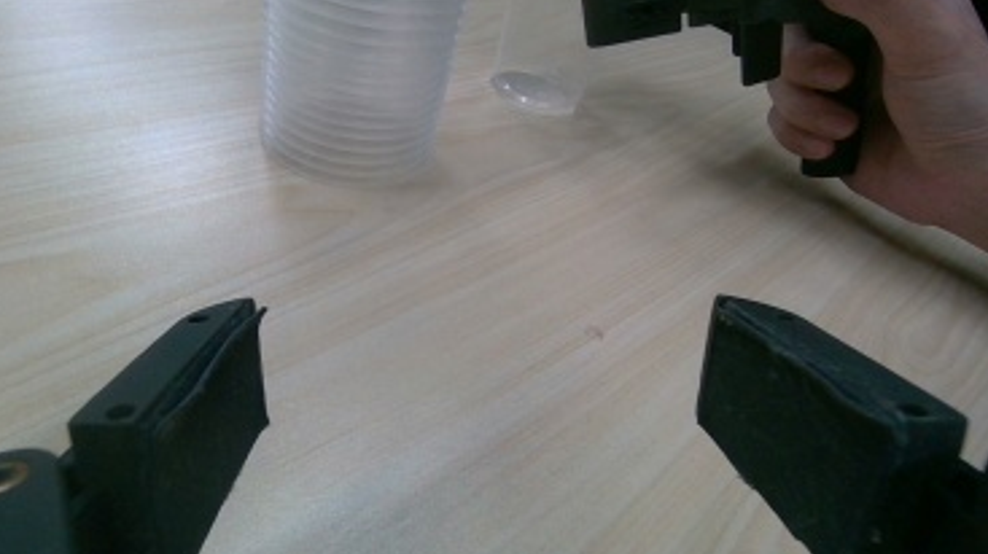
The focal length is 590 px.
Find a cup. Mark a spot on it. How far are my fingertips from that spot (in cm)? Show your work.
Where the fingertips would meet: at (475, 332), depth ≈ 11.4 cm
Cup: at (364, 25), depth ≈ 18.2 cm
Forward = object depth - fingertip depth = 18.2 - 11.4 = 6.8 cm
Right of the fingertips ≈ -2.9 cm
Down from the fingertips ≈ -9.1 cm
Straight-line distance = sqrt(forward^2 + right^2 + down^2) = sqrt(6.8^2 + (-2.9)^2 + (-9.1)^2) = 11.7 cm
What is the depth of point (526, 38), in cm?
28.3
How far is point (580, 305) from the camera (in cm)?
20.2
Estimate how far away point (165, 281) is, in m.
0.173
